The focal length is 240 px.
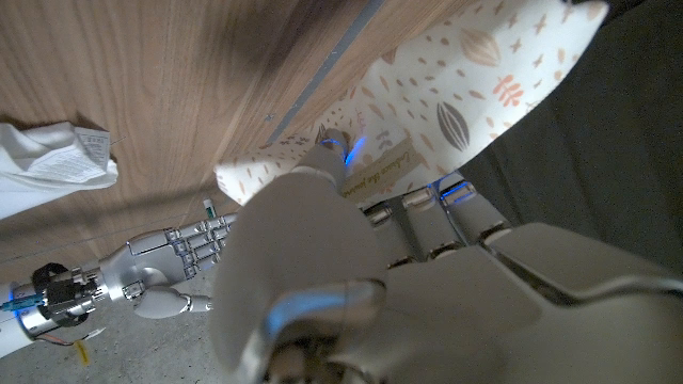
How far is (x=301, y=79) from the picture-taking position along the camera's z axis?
0.898 ft

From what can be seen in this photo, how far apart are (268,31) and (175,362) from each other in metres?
0.764

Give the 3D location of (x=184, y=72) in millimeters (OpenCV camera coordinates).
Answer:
(-132, -101, 198)

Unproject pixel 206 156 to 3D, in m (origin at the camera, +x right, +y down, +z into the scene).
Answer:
(-0.200, -0.064, 0.347)

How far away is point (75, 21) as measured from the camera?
137mm

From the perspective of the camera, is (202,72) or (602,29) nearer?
(202,72)

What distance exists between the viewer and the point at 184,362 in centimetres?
62.7

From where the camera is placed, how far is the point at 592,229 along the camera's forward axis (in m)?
0.428

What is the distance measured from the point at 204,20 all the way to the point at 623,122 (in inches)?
22.25

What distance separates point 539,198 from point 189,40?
58.3cm

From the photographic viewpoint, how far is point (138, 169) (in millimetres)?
305

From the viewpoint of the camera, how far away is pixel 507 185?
0.487 metres

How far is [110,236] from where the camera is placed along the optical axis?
49.3 cm

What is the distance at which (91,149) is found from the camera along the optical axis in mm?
204

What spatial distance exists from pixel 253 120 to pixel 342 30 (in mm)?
152

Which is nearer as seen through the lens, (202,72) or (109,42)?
(109,42)

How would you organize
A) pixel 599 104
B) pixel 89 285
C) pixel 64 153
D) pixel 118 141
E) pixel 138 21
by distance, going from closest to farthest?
pixel 138 21
pixel 64 153
pixel 118 141
pixel 89 285
pixel 599 104

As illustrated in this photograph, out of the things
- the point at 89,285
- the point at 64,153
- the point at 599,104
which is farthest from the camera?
the point at 599,104

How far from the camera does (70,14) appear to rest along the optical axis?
133 millimetres

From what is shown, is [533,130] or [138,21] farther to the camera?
[533,130]

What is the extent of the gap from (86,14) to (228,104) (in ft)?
0.411

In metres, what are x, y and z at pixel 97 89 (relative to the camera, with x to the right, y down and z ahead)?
(-0.187, -0.080, 0.180)

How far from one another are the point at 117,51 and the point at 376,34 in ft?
0.735
